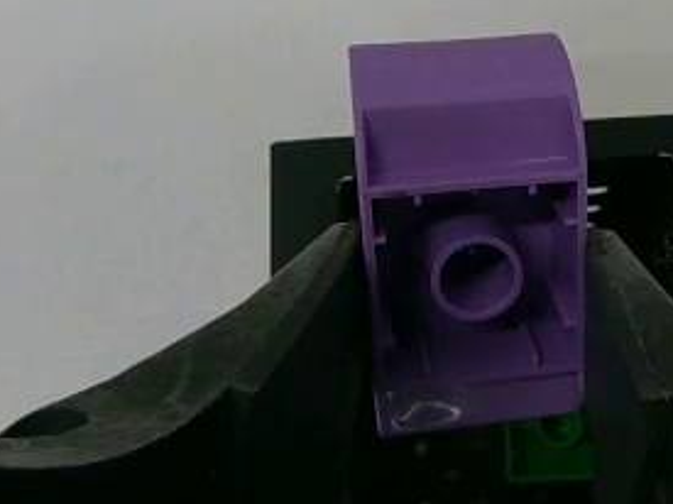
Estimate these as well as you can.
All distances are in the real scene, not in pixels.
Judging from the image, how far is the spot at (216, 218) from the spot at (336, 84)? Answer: I get 6.7 cm.
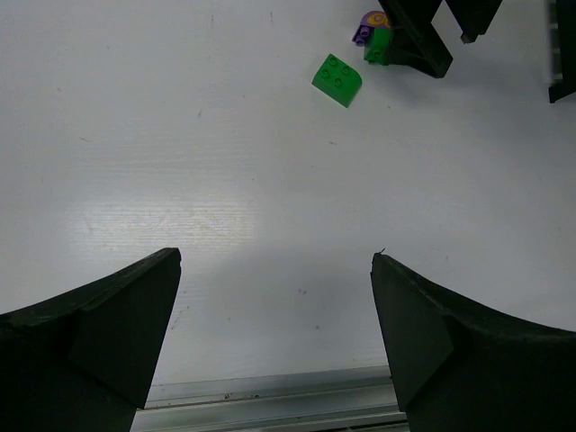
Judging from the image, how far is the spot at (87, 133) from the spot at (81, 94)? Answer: I get 4.0 cm.
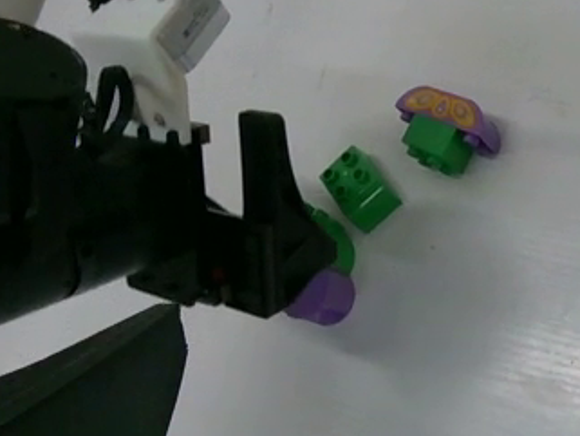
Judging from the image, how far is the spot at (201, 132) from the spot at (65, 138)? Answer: I get 8.6 cm.
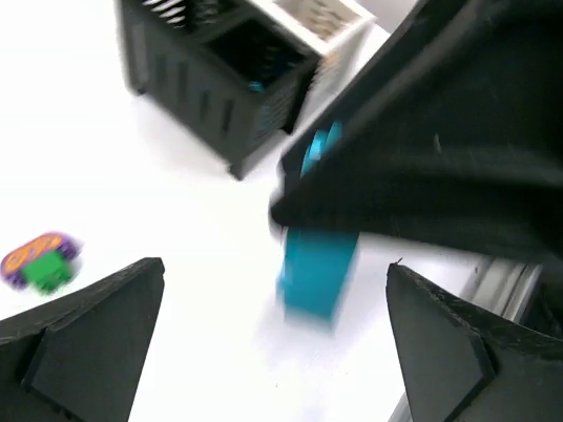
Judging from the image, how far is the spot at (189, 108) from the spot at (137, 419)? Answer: I get 31.3 cm.
